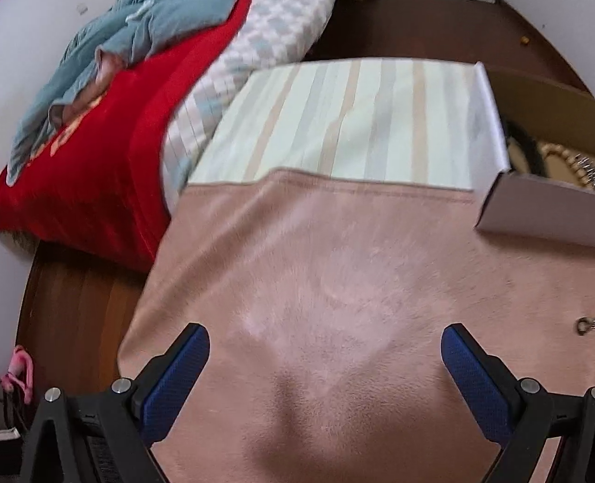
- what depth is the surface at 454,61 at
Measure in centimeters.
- 90.1 centimeters, roughly.
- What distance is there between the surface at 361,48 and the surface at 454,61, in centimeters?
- The distance is about 43.3 centimeters.
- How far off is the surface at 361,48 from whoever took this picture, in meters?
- Looks like 1.082 meters.
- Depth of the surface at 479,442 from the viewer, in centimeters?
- It's 11.8 centimeters away.
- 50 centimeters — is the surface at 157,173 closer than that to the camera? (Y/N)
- Y
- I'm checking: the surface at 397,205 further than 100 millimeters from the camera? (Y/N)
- Y
